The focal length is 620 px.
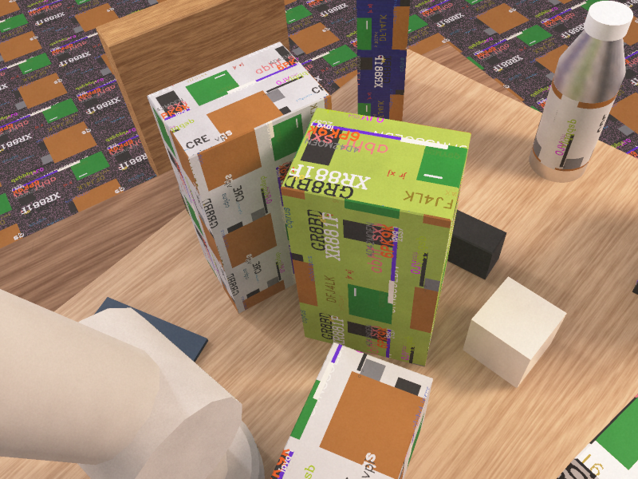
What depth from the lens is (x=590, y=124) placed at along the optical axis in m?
0.49

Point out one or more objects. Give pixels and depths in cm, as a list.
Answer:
- block [474, 245]: 47.2 cm
- bottle [581, 94]: 47.4 cm
- box [240, 163]: 37.3 cm
- cube [513, 331]: 41.6 cm

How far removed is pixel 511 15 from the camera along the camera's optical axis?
7.366ft

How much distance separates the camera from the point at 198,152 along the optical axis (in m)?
0.35

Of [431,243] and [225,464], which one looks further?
[225,464]

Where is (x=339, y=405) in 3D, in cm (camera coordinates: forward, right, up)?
(36.8, 1.2, -9.9)

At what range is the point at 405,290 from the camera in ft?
1.24

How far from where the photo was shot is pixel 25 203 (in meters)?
1.84

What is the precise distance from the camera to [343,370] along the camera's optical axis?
38.1cm

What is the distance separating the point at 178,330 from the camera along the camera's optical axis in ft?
1.57

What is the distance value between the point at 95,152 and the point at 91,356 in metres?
1.85

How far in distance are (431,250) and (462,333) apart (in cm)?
15.2

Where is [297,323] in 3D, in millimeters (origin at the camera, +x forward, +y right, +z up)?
(482, -16, -65)

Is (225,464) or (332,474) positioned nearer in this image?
(332,474)

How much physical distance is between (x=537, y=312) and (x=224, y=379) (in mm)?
228

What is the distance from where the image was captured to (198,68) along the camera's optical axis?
5.342 feet

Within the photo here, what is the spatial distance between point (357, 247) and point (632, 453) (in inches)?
6.93

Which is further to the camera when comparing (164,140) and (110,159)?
(110,159)
